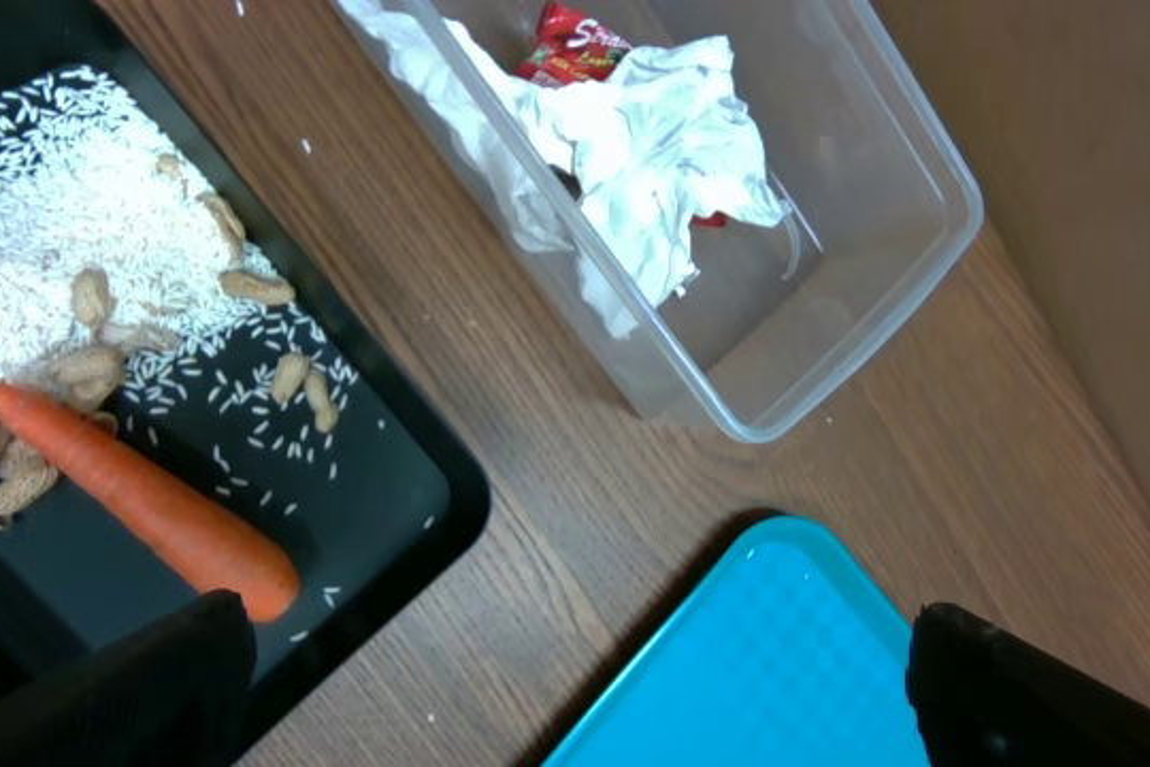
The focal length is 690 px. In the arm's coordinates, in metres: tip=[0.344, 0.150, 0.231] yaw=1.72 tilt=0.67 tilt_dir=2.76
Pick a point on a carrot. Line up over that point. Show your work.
Carrot: at (201, 540)
Spot straight below the gripper: (386, 512)
Offset right in the image ≈ -0.072 m
Offset up in the image ≈ -0.007 m
Image right, in the arm's axes = (cos(yaw), sin(yaw)) = (cos(1.72), sin(1.72)) = (-0.149, 0.989)
Image up, in the arm's axes = (-sin(yaw), cos(yaw)) = (-0.989, -0.149)
Move = offset right × image right + offset up × image up = -0.072 × (-0.149, 0.989) + (-0.007) × (-0.989, -0.149) = (0.018, -0.070) m
Goal = tip + move = (0.344, 0.150) + (0.018, -0.070) = (0.362, 0.080) m
Distance to move = √(0.018² + (-0.070)²) = 0.072 m
Lined up before moving (within 0.02 m)? 0.072 ≥ 0.02, so no
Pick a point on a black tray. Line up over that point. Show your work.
Black tray: at (58, 584)
Spot straight below the gripper: (386, 512)
Offset right in the image ≈ -0.123 m
Offset up in the image ≈ -0.026 m
Image right, in the arm's axes = (cos(yaw), sin(yaw)) = (cos(1.72), sin(1.72)) = (-0.149, 0.989)
Image up, in the arm's axes = (-sin(yaw), cos(yaw)) = (-0.989, -0.149)
Move = offset right × image right + offset up × image up = -0.123 × (-0.149, 0.989) + (-0.026) × (-0.989, -0.149) = (0.044, -0.118) m
Goal = tip + move = (0.344, 0.150) + (0.044, -0.118) = (0.388, 0.032) m
Distance to move = √(0.044² + (-0.118)²) = 0.126 m
Lined up before moving (within 0.02 m)? 0.126 ≥ 0.02, so no
